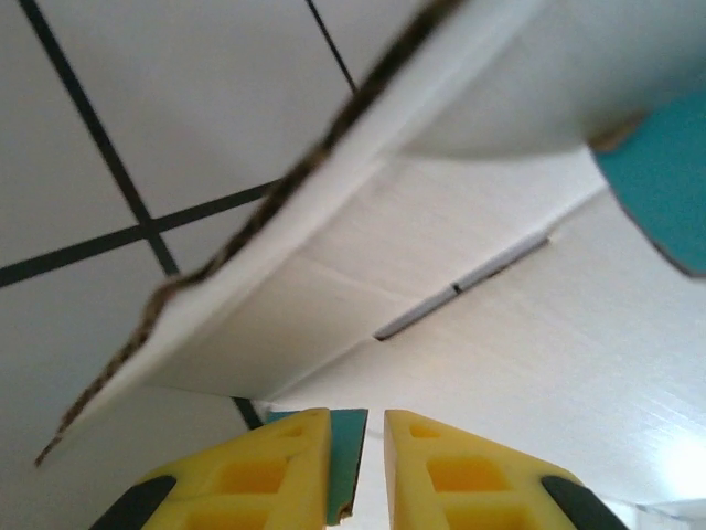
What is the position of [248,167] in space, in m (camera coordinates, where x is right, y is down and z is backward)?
(-0.031, -0.030, -0.133)

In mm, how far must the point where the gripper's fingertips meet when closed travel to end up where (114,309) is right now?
61

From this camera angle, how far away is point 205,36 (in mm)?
136

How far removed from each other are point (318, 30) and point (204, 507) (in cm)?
16.7

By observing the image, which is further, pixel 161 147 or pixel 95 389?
pixel 161 147

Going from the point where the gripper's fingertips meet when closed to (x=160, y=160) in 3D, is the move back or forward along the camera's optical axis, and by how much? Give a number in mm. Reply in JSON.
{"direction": "forward", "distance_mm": 22}

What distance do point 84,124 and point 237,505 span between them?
9.7 cm

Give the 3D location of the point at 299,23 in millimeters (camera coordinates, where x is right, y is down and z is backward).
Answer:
(-19, -92, -163)

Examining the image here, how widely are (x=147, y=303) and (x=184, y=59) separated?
0.075 meters

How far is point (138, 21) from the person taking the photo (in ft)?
0.404

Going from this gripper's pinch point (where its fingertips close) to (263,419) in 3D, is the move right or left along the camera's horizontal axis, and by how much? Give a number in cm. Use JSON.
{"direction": "left", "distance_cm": 2.4}

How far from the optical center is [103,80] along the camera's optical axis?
4.43 inches

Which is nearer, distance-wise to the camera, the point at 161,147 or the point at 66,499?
the point at 66,499

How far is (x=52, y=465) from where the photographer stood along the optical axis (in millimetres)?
86

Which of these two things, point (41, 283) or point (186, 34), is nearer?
point (41, 283)

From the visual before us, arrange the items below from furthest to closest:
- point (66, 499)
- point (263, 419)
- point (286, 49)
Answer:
point (286, 49), point (263, 419), point (66, 499)

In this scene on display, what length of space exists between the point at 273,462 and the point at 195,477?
0.013m

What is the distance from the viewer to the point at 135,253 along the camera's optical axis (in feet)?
0.348

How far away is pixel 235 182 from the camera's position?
0.421 ft

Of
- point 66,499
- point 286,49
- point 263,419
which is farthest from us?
point 286,49

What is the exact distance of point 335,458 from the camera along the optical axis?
0.279 feet

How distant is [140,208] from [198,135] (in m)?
0.029

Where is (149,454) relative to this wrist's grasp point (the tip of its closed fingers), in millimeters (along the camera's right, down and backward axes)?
(-46, 7, -2)

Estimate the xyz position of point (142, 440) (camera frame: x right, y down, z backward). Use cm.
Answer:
(-4.6, 3.8, -9.6)

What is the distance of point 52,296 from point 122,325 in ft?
0.050

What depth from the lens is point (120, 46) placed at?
11.8cm

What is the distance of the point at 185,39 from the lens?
0.430 feet
